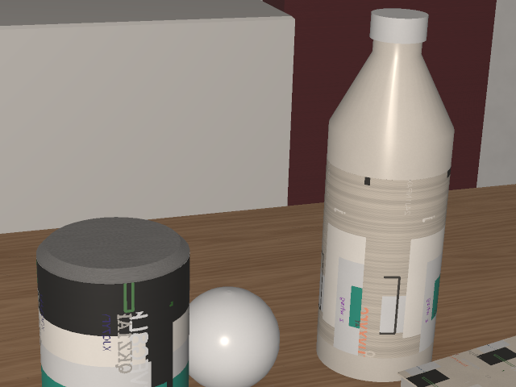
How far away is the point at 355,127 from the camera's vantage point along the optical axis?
1.805 feet

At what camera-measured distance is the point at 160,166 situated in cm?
144.4

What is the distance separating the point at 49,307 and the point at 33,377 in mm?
156

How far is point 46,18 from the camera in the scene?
1.371 m

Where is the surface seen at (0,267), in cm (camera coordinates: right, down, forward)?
(-17.7, 5.1, 72.0)

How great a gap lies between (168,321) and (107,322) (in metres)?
0.028

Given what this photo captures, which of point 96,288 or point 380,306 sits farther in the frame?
point 380,306

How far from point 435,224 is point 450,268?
7.10 inches

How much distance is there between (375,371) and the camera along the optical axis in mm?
587

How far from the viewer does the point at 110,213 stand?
144.3 cm

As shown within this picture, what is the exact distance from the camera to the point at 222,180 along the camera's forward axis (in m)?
1.483

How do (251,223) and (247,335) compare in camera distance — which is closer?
(247,335)

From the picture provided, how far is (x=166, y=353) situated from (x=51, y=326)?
50mm

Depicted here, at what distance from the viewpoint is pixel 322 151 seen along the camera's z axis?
3168 millimetres

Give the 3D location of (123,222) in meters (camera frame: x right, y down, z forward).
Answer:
(-0.061, 0.013, 0.475)

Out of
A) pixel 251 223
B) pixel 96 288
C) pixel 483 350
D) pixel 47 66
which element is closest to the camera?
pixel 96 288

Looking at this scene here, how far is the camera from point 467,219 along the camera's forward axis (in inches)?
32.76

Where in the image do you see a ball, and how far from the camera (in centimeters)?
(231, 338), 54.4 centimeters
